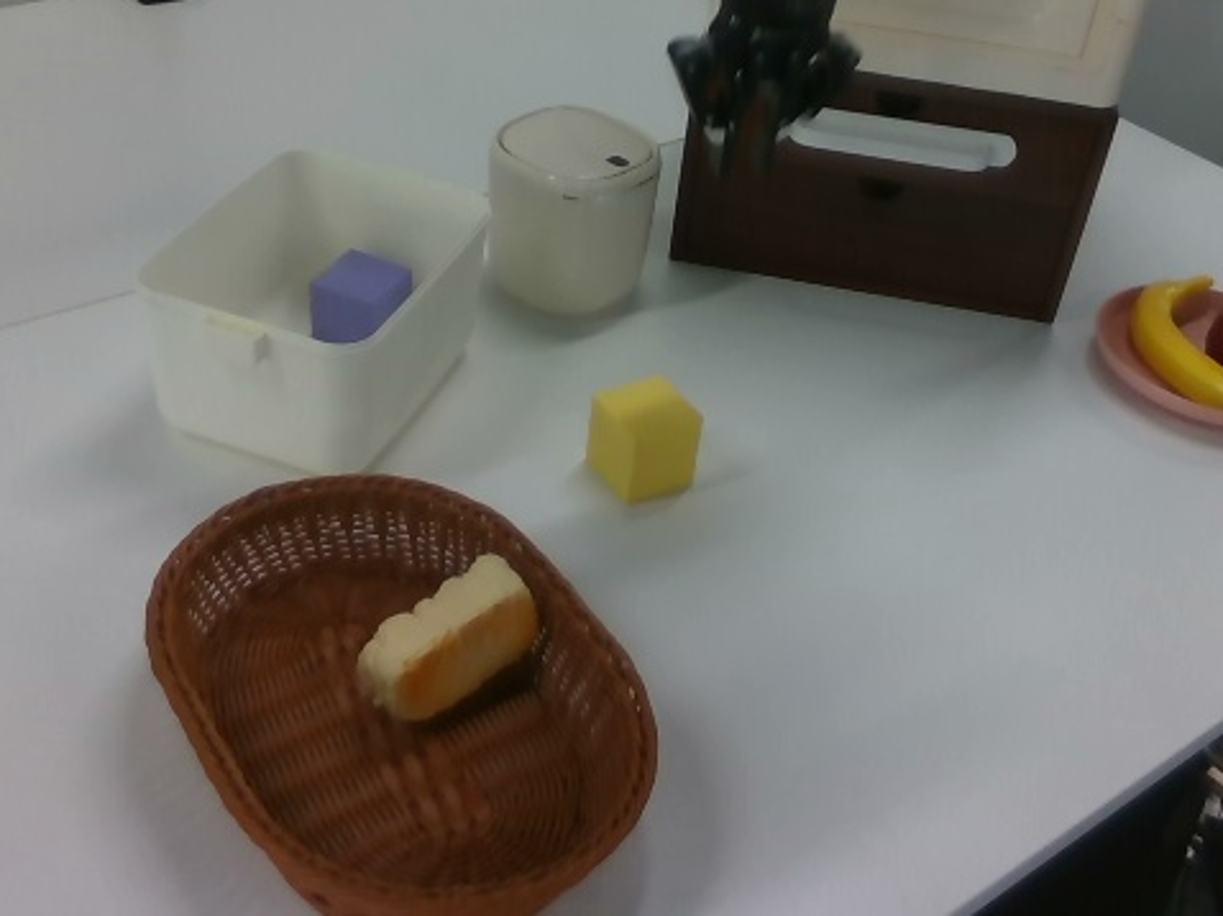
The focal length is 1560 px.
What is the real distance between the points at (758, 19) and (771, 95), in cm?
9.8
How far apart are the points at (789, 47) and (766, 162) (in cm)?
9.7
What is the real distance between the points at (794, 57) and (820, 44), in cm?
2.3
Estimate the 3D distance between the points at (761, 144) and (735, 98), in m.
0.071
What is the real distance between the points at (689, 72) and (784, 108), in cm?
8.2
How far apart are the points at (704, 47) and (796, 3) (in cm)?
7.1
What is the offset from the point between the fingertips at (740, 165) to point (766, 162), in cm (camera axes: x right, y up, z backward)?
1.7, 0.1, 0.5
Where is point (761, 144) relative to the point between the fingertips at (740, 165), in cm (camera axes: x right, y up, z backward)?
1.4, 1.4, 0.0
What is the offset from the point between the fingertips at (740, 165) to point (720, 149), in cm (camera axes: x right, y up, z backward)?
-1.6, 0.8, 2.3
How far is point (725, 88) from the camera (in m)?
1.036
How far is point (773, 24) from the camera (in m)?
0.973
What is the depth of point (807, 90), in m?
1.066
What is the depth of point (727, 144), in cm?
105.6
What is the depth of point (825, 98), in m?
1.053
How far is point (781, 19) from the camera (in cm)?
97.0
